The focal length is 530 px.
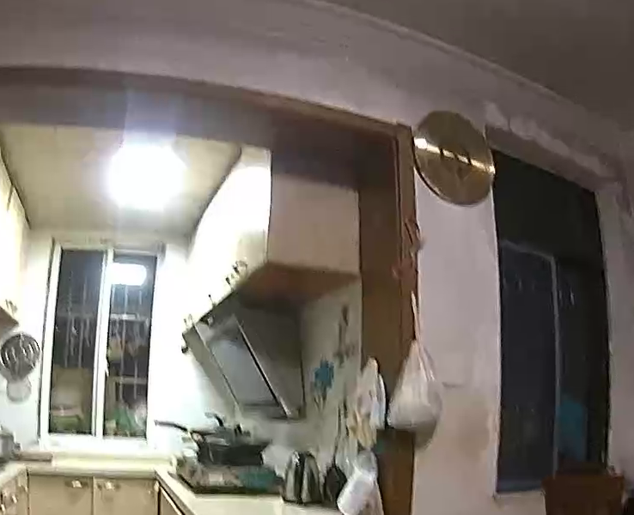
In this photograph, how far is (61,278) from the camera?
3370mm

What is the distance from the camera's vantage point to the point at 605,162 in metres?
2.363

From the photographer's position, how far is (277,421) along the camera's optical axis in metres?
2.562

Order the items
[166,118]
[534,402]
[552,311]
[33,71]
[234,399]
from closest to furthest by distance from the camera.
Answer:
1. [33,71]
2. [166,118]
3. [534,402]
4. [552,311]
5. [234,399]

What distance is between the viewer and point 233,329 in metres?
2.473

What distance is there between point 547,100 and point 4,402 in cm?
350.5

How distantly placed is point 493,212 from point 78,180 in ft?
6.919

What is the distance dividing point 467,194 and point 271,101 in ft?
2.469

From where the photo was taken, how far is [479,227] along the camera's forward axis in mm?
1860

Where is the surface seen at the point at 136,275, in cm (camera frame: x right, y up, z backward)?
(-127.0, -9.8, -361.2)

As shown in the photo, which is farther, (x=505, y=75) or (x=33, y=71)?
(x=505, y=75)

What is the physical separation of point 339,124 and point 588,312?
4.553 ft

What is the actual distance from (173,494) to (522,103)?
2.317 metres

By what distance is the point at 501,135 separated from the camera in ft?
6.820

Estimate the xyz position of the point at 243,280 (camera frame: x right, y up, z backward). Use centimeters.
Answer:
(-28.6, -8.7, -206.8)

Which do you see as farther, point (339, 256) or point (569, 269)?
point (569, 269)

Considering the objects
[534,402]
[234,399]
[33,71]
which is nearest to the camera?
[33,71]

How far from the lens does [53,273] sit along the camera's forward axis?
3.348 meters

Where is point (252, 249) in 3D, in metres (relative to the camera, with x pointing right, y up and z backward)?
(-0.241, 0.033, -1.993)

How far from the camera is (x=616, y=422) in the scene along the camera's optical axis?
81.88 inches

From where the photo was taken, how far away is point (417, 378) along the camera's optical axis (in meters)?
1.531

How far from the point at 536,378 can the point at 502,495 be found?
0.489 m
